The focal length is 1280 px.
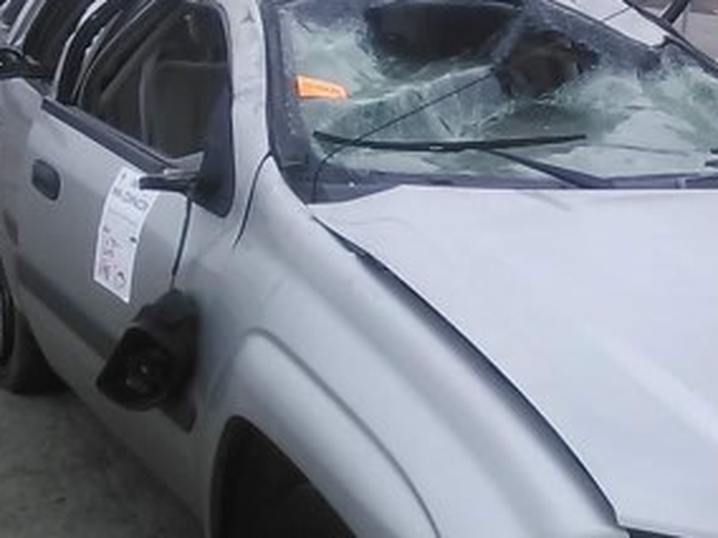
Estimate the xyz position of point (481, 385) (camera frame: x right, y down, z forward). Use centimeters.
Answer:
(20, 19, 207)

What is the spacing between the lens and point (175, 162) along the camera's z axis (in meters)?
3.21

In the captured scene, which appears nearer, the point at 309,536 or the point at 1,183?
the point at 309,536

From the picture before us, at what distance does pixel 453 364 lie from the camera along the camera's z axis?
6.95ft

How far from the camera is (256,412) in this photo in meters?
2.45

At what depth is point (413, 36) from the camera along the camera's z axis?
3.34 meters

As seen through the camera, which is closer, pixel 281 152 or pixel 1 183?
pixel 281 152

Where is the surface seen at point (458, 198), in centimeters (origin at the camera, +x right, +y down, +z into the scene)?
(21, -15, 270)

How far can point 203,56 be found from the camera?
141 inches

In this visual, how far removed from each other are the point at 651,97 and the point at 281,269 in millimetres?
1345

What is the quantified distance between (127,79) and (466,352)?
1.96 metres

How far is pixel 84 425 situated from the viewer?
4.60m

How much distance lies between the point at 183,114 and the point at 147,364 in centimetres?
106

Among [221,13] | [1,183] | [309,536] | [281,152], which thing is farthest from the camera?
[1,183]

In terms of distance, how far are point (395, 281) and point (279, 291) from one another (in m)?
0.29

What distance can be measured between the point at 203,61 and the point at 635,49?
3.96 feet

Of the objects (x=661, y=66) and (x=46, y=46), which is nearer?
(x=661, y=66)

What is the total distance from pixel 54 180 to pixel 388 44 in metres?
1.06

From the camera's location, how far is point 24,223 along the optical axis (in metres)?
3.94

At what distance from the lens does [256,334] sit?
2549 mm

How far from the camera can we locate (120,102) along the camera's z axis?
3.77 metres

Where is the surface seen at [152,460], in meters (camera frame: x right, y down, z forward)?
(-0.51, 0.48, 3.23)

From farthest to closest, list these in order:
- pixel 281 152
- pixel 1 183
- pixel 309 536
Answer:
pixel 1 183, pixel 281 152, pixel 309 536
